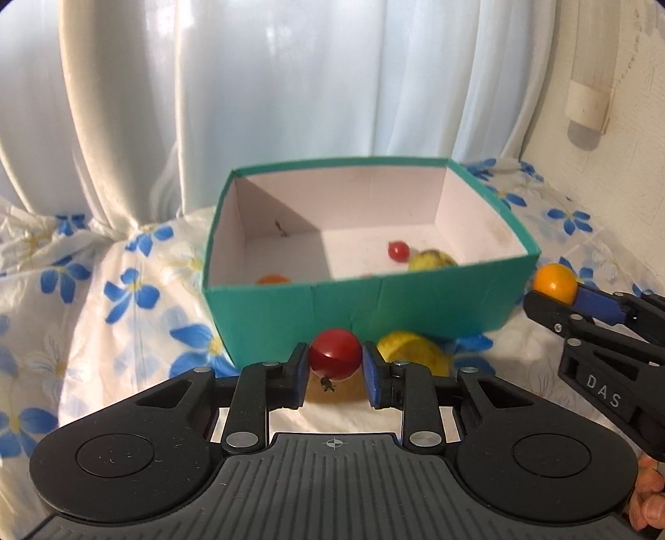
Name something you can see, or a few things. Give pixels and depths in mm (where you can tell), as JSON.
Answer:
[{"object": "red cherry tomato", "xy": [335, 359], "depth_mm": 132}, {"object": "orange", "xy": [555, 283]}, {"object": "white pipe fitting", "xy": [588, 104]}, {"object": "green box", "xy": [366, 310], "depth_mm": 232}, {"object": "yellow fruit", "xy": [432, 261]}]

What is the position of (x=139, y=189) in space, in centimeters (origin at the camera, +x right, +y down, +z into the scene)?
(-28.5, -12.5, 38.2)

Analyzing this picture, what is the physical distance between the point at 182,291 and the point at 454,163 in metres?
0.372

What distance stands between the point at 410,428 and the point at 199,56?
16.24 inches

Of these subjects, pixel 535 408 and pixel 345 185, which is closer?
pixel 535 408

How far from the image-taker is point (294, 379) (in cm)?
10.4

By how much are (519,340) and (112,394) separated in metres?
0.431

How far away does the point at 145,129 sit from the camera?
1.093 ft

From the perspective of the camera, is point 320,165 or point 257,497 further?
point 320,165

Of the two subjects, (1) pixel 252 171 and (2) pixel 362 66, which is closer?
(1) pixel 252 171

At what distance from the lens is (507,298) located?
263 mm

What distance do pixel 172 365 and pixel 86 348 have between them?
0.132 metres

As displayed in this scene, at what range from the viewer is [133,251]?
1.296 ft

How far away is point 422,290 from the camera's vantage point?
0.745 feet

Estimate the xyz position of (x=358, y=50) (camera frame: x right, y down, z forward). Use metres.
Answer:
(0.038, -0.325, 0.366)

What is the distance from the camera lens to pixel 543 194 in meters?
0.531

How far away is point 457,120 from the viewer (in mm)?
499

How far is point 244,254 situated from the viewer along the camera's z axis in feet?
1.284
